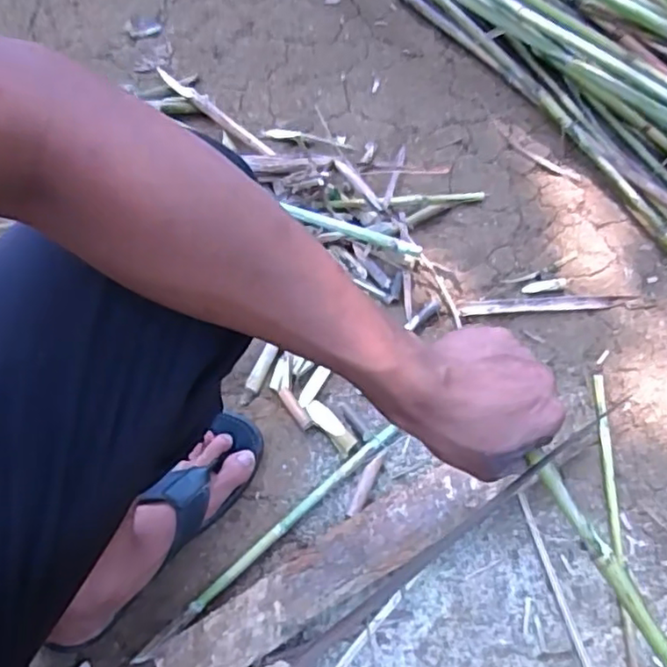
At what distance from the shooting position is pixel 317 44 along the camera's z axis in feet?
3.085

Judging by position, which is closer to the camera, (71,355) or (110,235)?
(110,235)

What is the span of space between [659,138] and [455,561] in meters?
0.618

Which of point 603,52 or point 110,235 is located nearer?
point 110,235

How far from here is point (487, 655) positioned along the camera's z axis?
63.4 cm

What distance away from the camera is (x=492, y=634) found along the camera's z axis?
64.0cm

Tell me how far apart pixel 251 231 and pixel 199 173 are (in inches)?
1.38

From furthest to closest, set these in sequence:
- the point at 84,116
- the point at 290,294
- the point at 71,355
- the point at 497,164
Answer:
the point at 497,164, the point at 71,355, the point at 290,294, the point at 84,116

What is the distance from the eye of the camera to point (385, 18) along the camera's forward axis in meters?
0.982

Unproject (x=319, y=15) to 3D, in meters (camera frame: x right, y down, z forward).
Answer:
(-0.022, -0.476, 0.959)

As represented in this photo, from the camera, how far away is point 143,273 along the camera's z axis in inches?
11.62

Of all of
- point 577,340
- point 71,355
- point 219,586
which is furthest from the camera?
point 577,340

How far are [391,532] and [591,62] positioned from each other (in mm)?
665

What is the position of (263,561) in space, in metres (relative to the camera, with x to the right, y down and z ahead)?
(-0.073, 0.238, 0.658)

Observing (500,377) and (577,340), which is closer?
(500,377)

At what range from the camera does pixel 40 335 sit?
0.358 metres

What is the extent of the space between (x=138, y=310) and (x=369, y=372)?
13.9cm

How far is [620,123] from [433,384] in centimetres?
70.9

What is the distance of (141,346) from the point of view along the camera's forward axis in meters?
0.371

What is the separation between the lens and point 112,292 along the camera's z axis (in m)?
0.360

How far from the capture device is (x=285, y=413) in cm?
72.0

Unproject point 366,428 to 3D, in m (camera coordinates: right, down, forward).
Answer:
(0.037, 0.108, 0.713)

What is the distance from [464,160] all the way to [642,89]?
9.20 inches
